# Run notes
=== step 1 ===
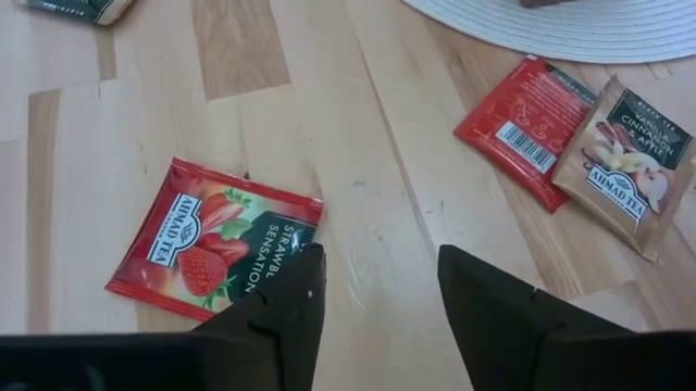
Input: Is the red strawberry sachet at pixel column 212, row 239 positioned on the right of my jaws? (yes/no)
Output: No
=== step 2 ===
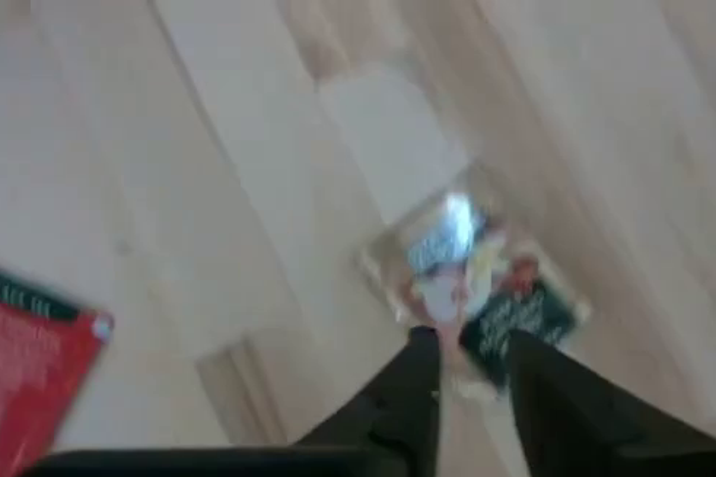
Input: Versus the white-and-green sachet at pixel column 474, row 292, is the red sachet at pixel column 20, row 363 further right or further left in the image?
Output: Left
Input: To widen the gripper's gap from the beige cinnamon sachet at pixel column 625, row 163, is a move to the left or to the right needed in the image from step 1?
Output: Left
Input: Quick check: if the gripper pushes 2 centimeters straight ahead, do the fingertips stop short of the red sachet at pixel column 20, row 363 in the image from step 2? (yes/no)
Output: Yes
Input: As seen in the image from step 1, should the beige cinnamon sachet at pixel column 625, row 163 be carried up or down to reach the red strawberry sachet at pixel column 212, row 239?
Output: Down
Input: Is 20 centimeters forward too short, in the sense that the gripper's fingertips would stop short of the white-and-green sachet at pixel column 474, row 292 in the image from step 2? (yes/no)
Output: No
